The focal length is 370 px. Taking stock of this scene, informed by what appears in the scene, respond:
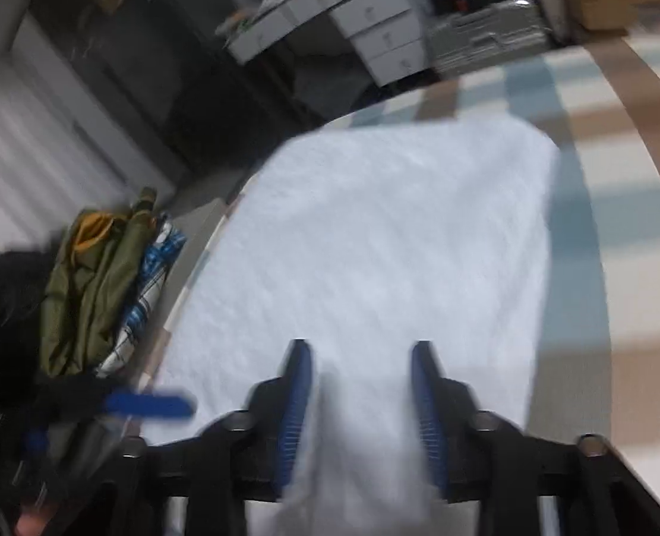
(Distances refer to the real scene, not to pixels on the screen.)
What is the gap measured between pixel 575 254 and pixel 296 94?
185.6 centimetres

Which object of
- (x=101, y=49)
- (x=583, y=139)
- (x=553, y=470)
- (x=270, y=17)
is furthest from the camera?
(x=101, y=49)

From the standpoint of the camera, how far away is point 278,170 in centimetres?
29.8

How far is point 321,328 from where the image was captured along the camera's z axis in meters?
0.187

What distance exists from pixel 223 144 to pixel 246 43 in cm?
74.7

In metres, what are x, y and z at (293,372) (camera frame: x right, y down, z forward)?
(-0.011, 0.031, 0.106)

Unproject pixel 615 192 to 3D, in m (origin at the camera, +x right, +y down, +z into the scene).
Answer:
(0.182, -0.047, 0.178)

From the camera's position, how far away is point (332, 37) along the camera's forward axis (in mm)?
1626

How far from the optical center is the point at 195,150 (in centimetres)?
226.1

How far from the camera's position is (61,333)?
0.387m

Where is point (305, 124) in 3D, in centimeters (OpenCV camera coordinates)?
(-14.4, -78.1, 189.4)

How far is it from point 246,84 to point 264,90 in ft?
0.376

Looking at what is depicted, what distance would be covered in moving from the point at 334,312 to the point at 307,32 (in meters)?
1.927

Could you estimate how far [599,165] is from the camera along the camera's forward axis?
19.8 centimetres

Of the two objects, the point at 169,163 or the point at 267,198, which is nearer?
the point at 267,198

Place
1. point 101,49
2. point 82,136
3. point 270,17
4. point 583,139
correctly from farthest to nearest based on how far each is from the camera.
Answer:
point 82,136
point 101,49
point 270,17
point 583,139

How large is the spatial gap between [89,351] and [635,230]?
21.08 inches

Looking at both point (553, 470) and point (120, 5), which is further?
point (120, 5)

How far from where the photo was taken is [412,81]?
1.455m

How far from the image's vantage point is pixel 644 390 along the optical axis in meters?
0.108

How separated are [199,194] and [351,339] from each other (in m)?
2.448

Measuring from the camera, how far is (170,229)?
495 mm
